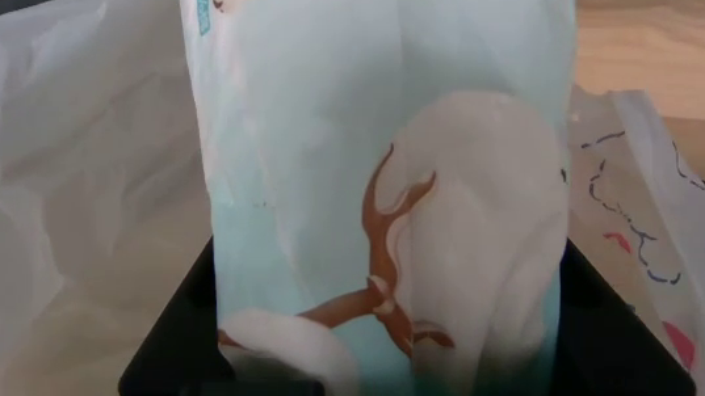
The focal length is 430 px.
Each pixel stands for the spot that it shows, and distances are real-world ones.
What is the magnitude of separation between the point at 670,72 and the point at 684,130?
0.190ft

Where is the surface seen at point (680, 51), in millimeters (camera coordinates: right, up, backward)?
(305, 136, -398)

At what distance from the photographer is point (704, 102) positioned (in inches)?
16.23

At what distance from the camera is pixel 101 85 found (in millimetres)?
140

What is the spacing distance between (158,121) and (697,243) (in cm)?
19.6

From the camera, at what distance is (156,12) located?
14.4 centimetres

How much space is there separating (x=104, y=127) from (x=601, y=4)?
43.5 cm

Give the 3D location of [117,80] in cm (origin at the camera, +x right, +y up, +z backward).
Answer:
(-8.0, 4.0, -14.5)

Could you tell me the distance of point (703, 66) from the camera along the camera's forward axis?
15.66 inches

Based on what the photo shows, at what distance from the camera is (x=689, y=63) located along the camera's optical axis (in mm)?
400

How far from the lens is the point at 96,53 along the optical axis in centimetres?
13.2

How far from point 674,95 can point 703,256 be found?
368 millimetres

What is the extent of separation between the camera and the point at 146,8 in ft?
0.456

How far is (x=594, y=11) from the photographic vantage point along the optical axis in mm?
405

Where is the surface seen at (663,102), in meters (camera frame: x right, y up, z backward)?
(0.308, 0.094, -0.424)

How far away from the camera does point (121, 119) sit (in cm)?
15.5
